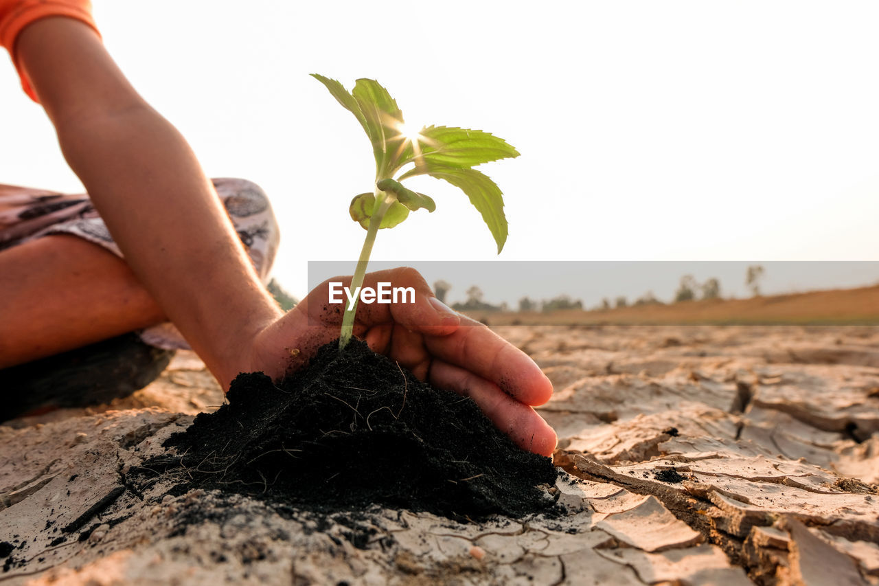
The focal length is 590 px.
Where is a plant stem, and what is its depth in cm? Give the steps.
Location: (363, 266)
Endpoints: (340, 350), (382, 191)
Size in pixels = sqrt((382 - 340)**2 + (350 - 191)**2) = 164 px
True size ~ 9.0 cm
Depth = focal length * true size / size in pixels = 590 * 9.0 / 164 = 32.4 cm
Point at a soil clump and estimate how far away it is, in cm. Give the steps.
Location: (356, 446)
Endpoints: (173, 435), (553, 467)
Size in pixels = sqrt((553 - 173)**2 + (467 - 435)**2) = 381 px
True size ~ 18.9 cm
Depth = focal length * true size / size in pixels = 590 * 18.9 / 381 = 29.3 cm
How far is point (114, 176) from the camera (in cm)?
42.4
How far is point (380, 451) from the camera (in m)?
0.289
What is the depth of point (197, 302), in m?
0.409
